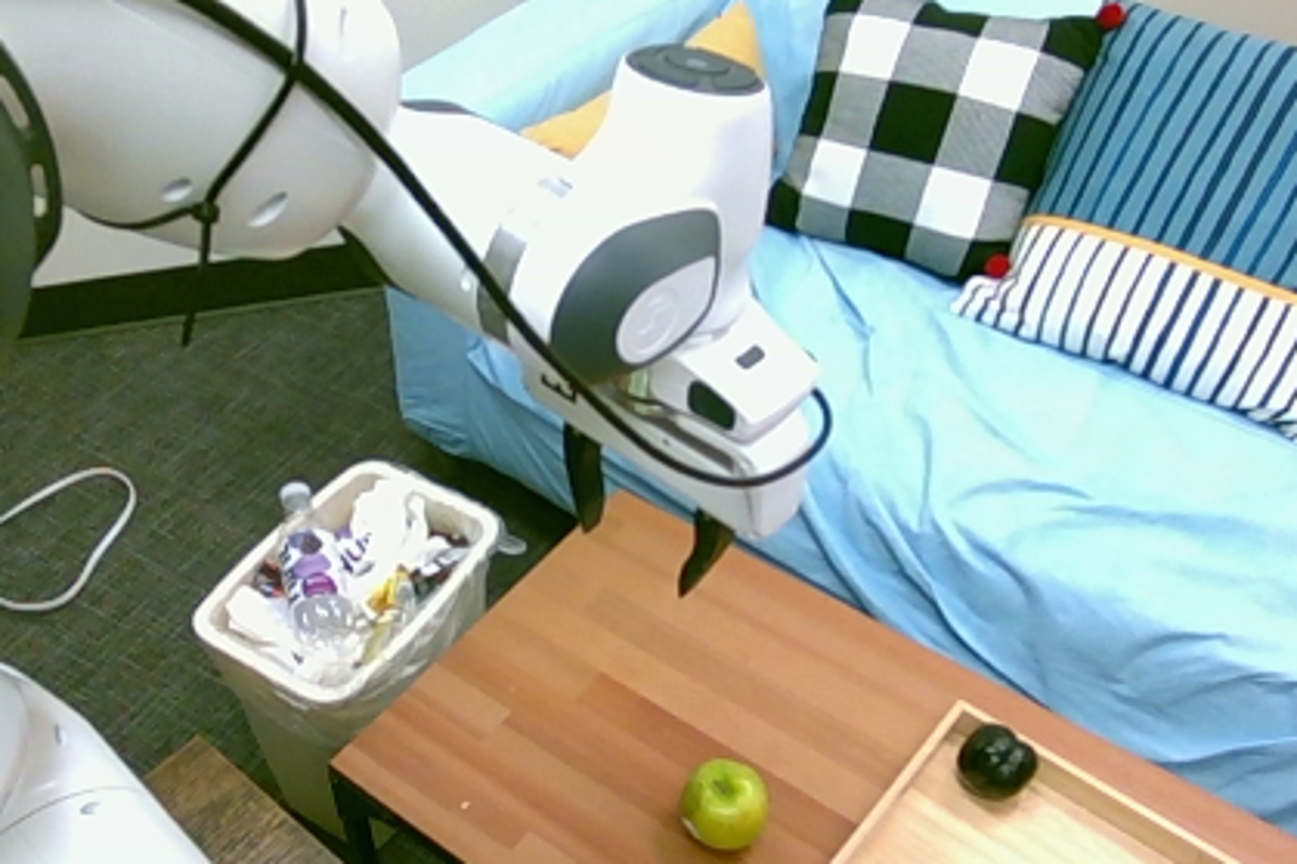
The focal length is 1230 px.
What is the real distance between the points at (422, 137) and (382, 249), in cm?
22.0
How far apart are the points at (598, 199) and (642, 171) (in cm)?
2.6
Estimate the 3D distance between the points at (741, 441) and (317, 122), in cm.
37.4
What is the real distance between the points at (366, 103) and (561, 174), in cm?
22.2
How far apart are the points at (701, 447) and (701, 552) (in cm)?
9.0
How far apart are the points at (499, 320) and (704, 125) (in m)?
0.13
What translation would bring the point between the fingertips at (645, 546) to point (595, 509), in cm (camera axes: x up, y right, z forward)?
2.6, -3.4, 0.4
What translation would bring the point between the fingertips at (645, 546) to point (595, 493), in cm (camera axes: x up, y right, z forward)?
3.6, -3.5, -0.7
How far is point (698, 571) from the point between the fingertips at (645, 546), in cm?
5.6
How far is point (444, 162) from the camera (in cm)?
60.4
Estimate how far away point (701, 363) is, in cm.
67.3
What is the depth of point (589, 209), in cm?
56.7
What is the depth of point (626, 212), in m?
0.57
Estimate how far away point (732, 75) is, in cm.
59.1
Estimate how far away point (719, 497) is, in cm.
73.7
